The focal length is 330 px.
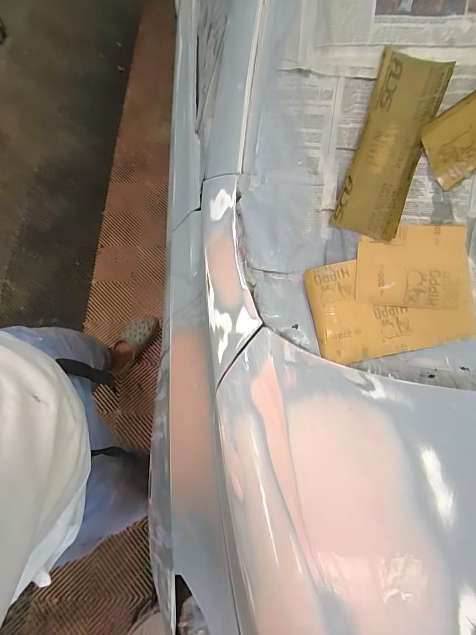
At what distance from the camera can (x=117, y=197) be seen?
1.693m

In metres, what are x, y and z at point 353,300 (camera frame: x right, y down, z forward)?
(0.161, -0.024, 0.456)

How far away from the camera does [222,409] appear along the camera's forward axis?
1.437 ft

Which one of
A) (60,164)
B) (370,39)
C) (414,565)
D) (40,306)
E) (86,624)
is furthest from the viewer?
(60,164)

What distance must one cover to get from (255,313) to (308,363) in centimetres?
9.9

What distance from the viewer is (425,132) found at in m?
0.417

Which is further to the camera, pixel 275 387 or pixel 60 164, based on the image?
pixel 60 164

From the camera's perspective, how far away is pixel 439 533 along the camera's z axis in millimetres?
382

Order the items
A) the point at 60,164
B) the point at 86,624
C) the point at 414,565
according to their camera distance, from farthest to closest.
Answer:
the point at 60,164 > the point at 86,624 > the point at 414,565

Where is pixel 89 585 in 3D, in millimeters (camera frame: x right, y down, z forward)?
(-515, 931, 1135)

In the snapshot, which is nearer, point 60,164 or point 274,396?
point 274,396

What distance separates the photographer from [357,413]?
1.388 ft

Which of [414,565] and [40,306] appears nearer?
[414,565]

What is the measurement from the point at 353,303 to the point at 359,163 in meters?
0.191

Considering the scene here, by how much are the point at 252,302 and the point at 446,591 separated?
40.7 centimetres

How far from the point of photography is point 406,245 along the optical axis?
449 millimetres

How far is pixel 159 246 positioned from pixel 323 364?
4.535 feet

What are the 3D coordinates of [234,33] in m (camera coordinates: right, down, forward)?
(-0.006, -0.416, 0.479)

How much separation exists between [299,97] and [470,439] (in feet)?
1.635

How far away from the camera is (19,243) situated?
1.621m

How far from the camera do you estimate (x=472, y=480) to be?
1.293 ft

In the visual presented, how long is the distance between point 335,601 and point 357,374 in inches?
10.54

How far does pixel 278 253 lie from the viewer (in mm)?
480
